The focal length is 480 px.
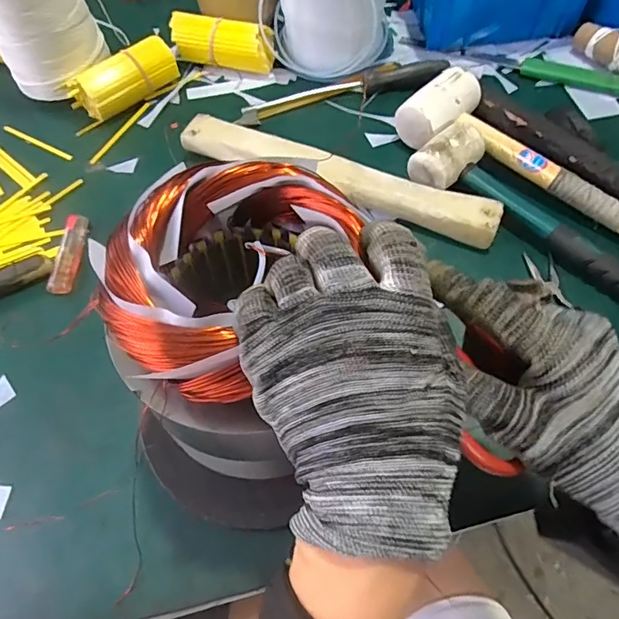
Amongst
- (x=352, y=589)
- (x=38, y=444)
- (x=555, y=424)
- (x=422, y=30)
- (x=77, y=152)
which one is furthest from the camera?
(x=422, y=30)

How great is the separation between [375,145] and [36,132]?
1.311ft

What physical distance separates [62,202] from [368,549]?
1.575ft

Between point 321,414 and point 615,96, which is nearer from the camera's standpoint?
point 321,414

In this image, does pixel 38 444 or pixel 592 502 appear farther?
pixel 38 444

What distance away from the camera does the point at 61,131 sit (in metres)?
0.57

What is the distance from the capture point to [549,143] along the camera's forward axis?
48.7 centimetres

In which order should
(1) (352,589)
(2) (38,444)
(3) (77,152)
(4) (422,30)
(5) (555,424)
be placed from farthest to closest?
(4) (422,30)
(3) (77,152)
(2) (38,444)
(5) (555,424)
(1) (352,589)

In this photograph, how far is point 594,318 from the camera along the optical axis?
9.00 inches

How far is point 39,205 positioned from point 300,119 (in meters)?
0.30

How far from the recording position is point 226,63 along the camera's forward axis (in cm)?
59.1

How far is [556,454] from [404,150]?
0.40 metres

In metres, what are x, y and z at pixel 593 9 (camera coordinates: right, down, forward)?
(0.335, -0.354, 0.567)

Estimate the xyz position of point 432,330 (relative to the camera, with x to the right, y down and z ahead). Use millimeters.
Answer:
(49, 8, 189)

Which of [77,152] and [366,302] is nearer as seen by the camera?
[366,302]

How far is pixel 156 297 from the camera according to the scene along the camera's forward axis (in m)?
0.23

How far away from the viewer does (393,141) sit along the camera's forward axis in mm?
531

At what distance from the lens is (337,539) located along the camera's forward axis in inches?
7.06

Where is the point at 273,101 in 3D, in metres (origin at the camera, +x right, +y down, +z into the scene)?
(-0.043, -0.248, 0.572)

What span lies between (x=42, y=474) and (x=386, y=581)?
311mm

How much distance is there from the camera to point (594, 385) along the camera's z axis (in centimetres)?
21.1

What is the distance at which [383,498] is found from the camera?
18.1cm

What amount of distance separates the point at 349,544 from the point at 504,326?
0.12 metres
